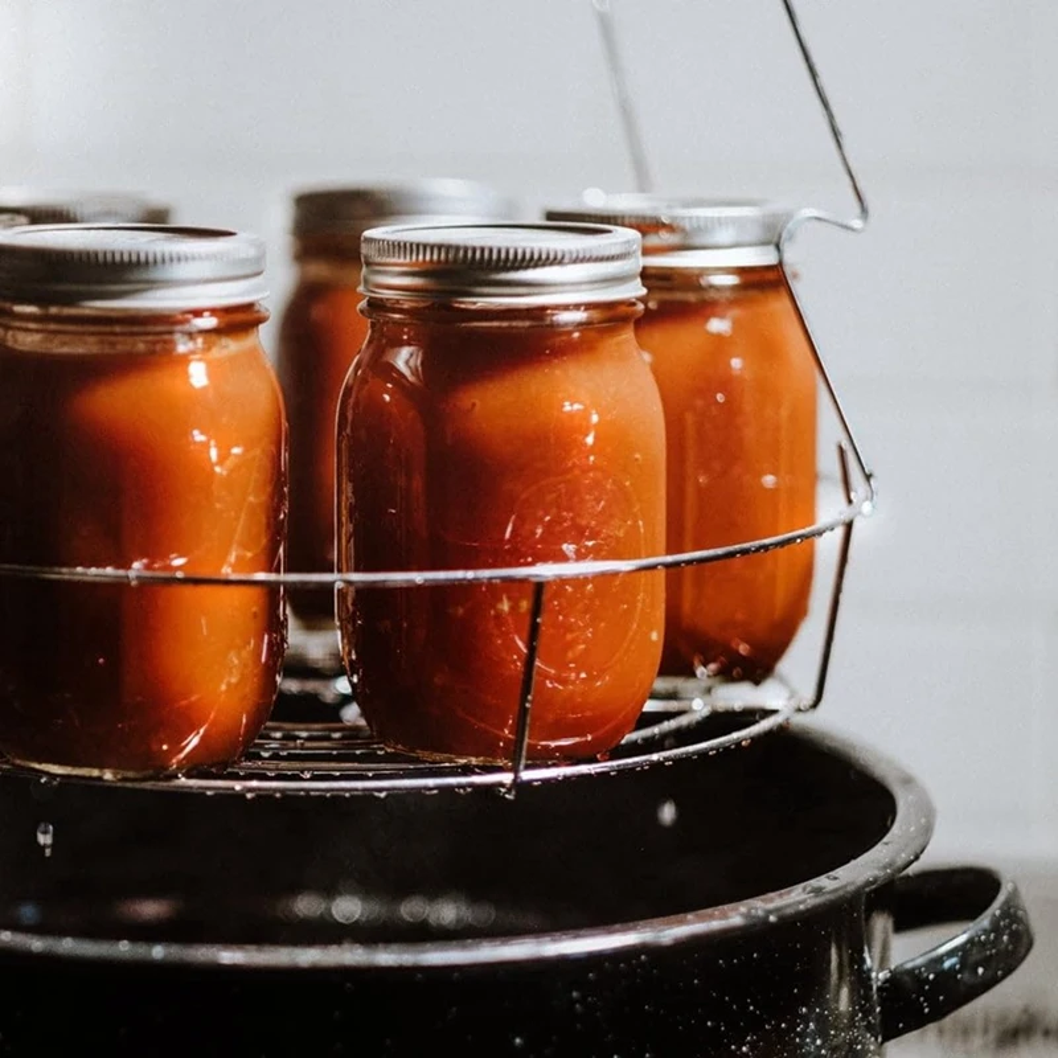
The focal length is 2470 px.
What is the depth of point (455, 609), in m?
0.623
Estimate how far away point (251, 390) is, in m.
0.620
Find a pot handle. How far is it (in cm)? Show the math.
Location: (958, 954)
Opposite edges: (885, 1040), (999, 874)
Span in the image = sqrt((999 - 885)^2 + (1040 - 874)^2) = 201 px
True span: about 5.3 cm
Depth = focal length * true span / span in the image = 2470 * 5.3 / 201 = 65.1 cm
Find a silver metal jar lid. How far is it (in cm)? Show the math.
Location: (503, 263)
Opposite edges: (365, 263), (638, 263)
Span in the image = 638 - 365 = 273 px
True span: about 6.7 cm
Depth = focal length * true span / span in the image = 2470 * 6.7 / 273 = 60.6 cm
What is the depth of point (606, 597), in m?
0.635
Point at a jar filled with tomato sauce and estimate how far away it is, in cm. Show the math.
Location: (500, 487)
Opposite edges: (500, 225), (500, 757)
Span in the image = 757 - 225 = 532 px
True span: about 13.4 cm
Depth = focal length * true span / span in the image = 2470 * 13.4 / 532 = 62.2 cm
